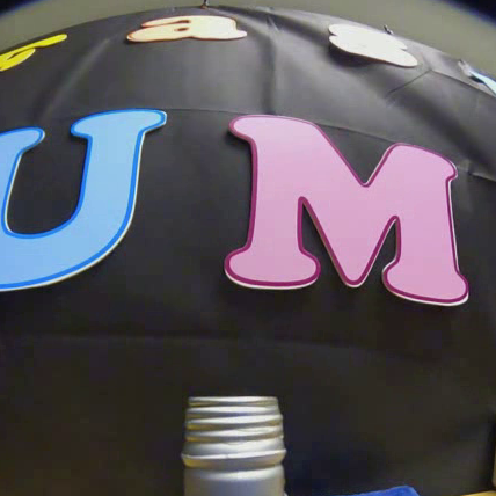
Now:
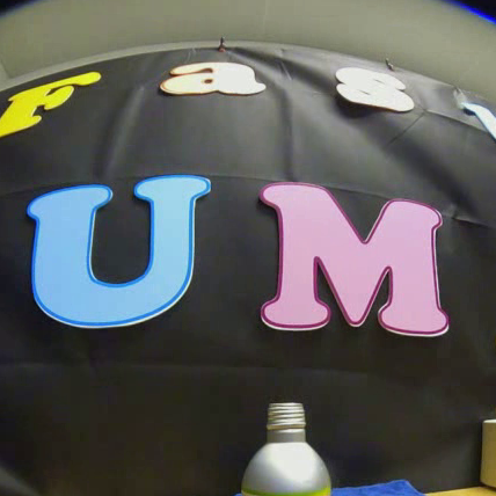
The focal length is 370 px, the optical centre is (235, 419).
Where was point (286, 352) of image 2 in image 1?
[259, 319]
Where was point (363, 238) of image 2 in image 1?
[362, 180]
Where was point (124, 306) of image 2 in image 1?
[42, 261]
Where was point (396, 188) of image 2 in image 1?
[401, 134]
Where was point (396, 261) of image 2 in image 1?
[405, 210]
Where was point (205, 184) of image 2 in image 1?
[160, 117]
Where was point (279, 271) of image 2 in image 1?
[251, 214]
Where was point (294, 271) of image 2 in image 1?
[272, 214]
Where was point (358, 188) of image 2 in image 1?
[355, 128]
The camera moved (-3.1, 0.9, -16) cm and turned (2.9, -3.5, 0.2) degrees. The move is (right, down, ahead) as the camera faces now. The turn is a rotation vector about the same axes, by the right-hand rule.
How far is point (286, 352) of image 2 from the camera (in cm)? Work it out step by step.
Same point in image 1: (259, 319)
Lens distortion: too large to triangulate
Estimated depth ≈ 60.1 cm
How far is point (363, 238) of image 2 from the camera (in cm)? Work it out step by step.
Same point in image 1: (362, 180)
Lens distortion: too large to triangulate
Estimated depth ≈ 55.3 cm
